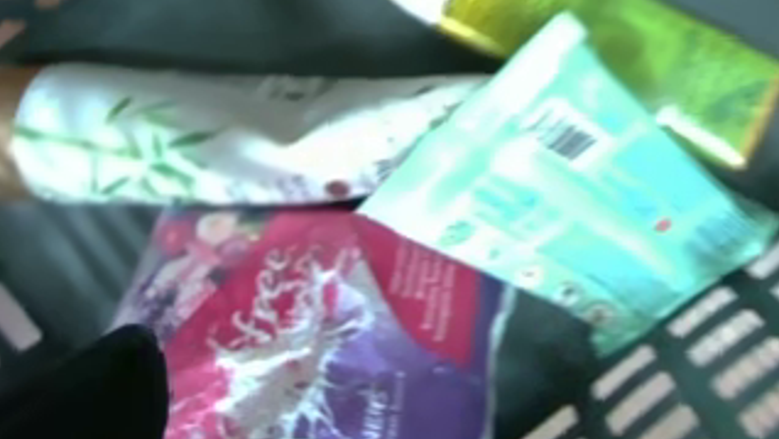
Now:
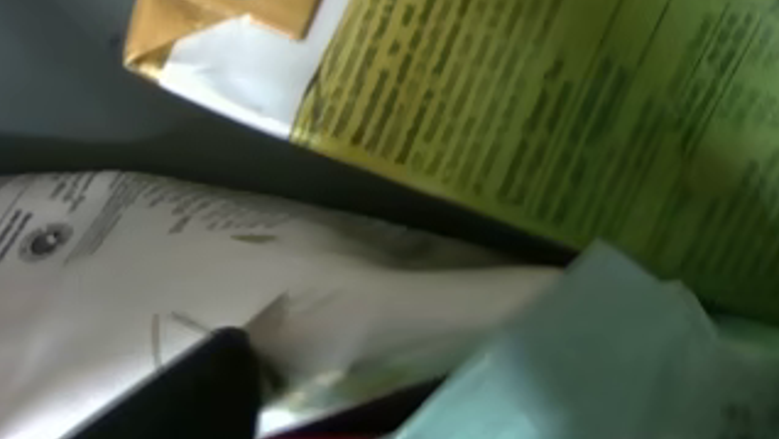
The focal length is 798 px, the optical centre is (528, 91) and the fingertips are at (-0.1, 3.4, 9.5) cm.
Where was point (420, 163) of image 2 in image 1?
[483, 30]
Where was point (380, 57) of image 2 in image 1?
out of view
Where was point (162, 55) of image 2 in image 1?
out of view
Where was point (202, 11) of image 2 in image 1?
out of view
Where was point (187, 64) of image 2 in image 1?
out of view
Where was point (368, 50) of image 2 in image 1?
out of view
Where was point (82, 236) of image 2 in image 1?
[313, 92]
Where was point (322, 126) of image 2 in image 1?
[450, 15]
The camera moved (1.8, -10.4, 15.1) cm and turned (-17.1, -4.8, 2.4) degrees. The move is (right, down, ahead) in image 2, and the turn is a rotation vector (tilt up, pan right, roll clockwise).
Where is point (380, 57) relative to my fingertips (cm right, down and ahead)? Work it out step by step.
Same point in image 1: out of view, so can't triangulate
Estimated depth ≈ 10.2 cm
Right of the camera = (x - centre x) × depth / focal length = (380 - 528) × 10.2 / 798 = -1.9 cm
Down from the camera = (y - centre y) × depth / focal length = (57 - 91) × 10.2 / 798 = -0.4 cm
Offset = (right, down, depth) - fingertips = (-1.9, -0.4, 10.2) - (-0.1, 3.4, 9.5) = (-1.8, -3.8, 0.7) cm
Is that point where the fingertips would close? no
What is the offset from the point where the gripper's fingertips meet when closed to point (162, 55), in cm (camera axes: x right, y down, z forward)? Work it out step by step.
Same point in image 1: out of view, so can't triangulate
Estimated depth ≈ 10.1 cm
Right of the camera = (x - centre x) × depth / focal length = (162 - 528) × 10.1 / 798 = -4.6 cm
Down from the camera = (y - centre y) × depth / focal length = (55 - 91) × 10.1 / 798 = -0.5 cm
Offset = (right, down, depth) - fingertips = (-4.6, -0.5, 10.1) - (-0.1, 3.4, 9.5) = (-4.5, -3.9, 0.6) cm
Is that point where the fingertips would close? no
